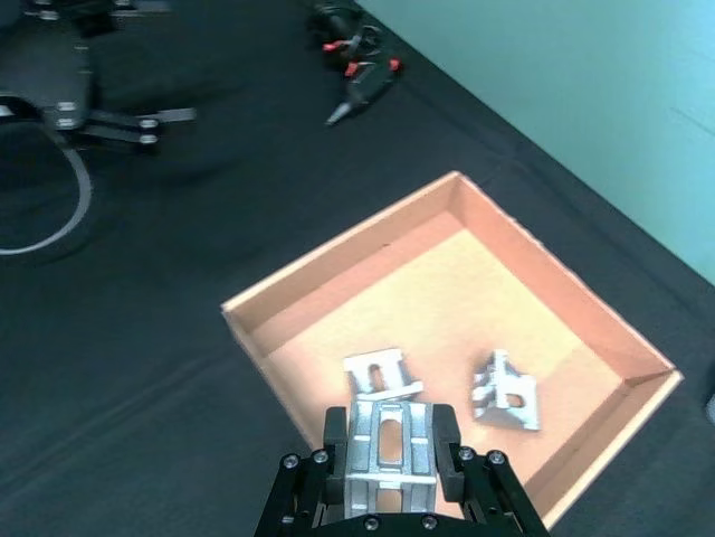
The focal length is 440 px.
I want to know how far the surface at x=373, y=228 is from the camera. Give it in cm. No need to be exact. 31 cm
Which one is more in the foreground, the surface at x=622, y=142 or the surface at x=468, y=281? The surface at x=468, y=281
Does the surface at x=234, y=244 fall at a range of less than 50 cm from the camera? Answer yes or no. Yes
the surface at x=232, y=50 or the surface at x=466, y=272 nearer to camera The surface at x=466, y=272
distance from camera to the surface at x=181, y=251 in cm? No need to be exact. 33 cm
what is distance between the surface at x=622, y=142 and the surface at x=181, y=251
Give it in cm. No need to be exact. 62 cm
